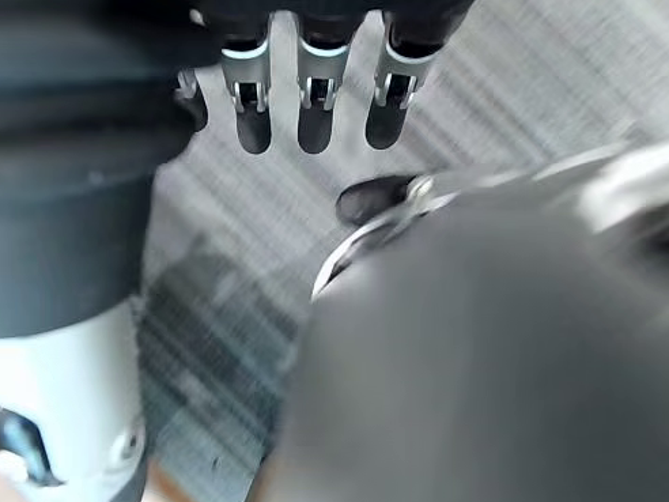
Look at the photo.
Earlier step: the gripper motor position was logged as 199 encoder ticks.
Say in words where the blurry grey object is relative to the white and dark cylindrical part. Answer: The blurry grey object is to the right of the white and dark cylindrical part.
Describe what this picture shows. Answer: Dark-tipped robotic fingers with metal joints extend from the top over a streaky grey surface, with a white and dark cylindrical part on the left and a large blurry grey object on the lower right.
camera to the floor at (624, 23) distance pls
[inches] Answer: 22.5 in.
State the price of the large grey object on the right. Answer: I can't tell its price from the photo.
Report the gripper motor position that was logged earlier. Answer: 199 encoder ticks
